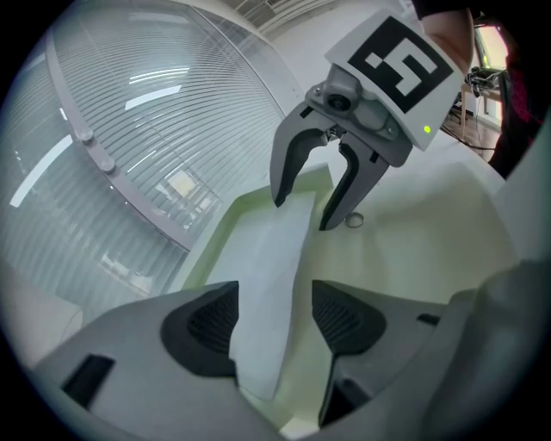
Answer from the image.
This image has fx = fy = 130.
depth at the spot at pixel [284, 272] (millimeters) = 142
greater camera distance (the spot at pixel [347, 254], the spot at pixel [316, 177]) = spot at pixel [316, 177]
3D distance between the spot at pixel [295, 131] and the spot at pixel [298, 269] (millimeters) = 140
